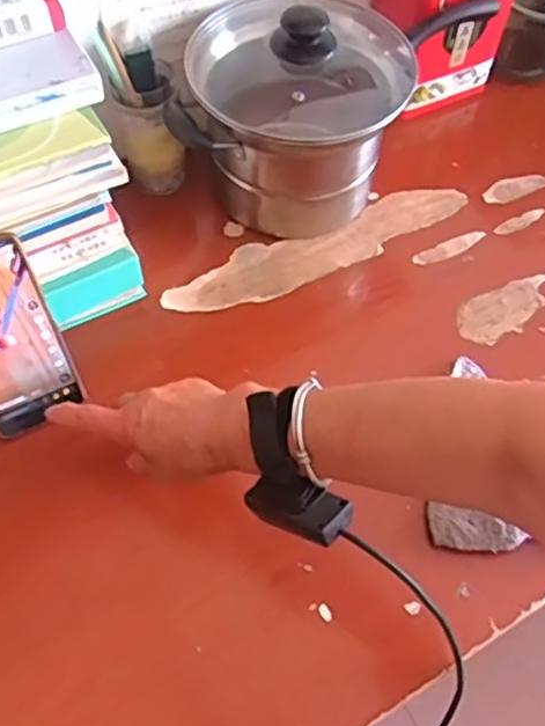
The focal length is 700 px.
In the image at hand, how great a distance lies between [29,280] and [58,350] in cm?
6.6

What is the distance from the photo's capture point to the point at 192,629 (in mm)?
542

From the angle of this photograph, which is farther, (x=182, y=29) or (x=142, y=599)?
(x=182, y=29)

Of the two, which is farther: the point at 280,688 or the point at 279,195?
the point at 279,195

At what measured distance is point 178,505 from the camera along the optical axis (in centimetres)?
59.9

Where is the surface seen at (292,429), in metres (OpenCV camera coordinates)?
(0.012, 0.040, 0.443)

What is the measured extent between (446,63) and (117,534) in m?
0.598

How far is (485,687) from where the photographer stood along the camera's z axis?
3.864ft

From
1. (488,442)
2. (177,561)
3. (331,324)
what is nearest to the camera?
(488,442)

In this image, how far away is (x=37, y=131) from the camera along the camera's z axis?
0.511 meters

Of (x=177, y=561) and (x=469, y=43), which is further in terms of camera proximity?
(x=469, y=43)

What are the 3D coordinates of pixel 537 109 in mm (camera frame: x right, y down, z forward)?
(334, -319, 854)

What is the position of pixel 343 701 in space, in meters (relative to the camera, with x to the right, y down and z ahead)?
(0.050, 0.235, 0.513)

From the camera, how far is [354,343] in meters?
0.664

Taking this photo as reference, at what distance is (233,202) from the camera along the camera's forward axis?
711mm

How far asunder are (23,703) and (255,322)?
0.352 meters

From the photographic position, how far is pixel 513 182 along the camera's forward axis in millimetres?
762

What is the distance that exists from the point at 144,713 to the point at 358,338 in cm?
35.1

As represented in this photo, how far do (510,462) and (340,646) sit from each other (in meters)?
0.254

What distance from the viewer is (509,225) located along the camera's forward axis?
0.734 meters

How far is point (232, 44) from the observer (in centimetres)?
64.1

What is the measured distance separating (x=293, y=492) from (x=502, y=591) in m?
0.200

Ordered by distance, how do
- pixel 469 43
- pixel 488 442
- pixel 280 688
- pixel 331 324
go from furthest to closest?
1. pixel 469 43
2. pixel 331 324
3. pixel 280 688
4. pixel 488 442
